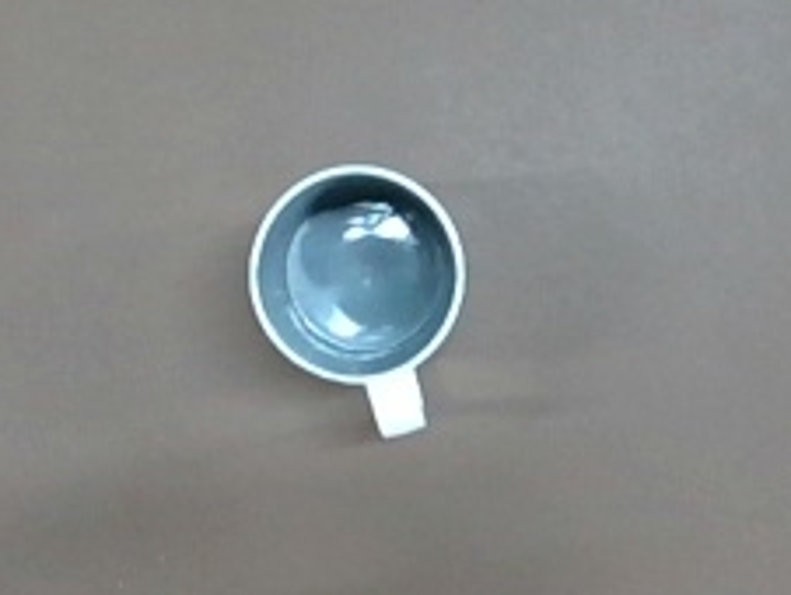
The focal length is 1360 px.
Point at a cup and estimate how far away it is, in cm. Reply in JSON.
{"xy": [358, 253], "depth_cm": 57.6}
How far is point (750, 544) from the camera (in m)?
0.622
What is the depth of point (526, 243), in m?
0.608
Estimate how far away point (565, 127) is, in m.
0.602
